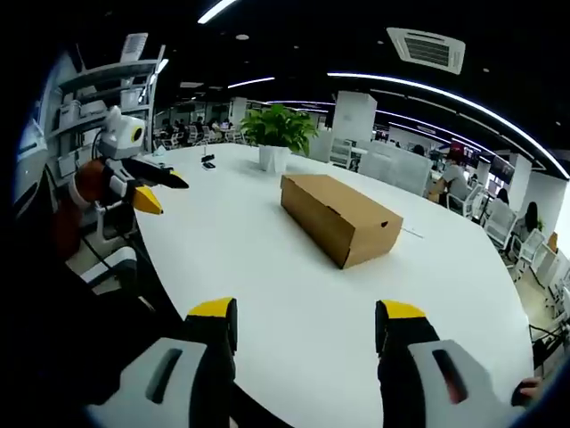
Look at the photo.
### camera to the spot at pixel (406,142) distance pls
A rough figure will do. Reply in plain English.
The spot at pixel (406,142) appears at a camera distance of 4916 millimetres.

### Pick the farther one: the spot at pixel (187,138) or the spot at pixel (224,204). Reply in plain English.
As for the spot at pixel (187,138) and the spot at pixel (224,204), the farther away is the spot at pixel (187,138).

### Need depth of the spot at pixel (263,266) from the camera. A rough figure will do. Reply in plain English.
The z-distance from the camera to the spot at pixel (263,266) is 318 millimetres.

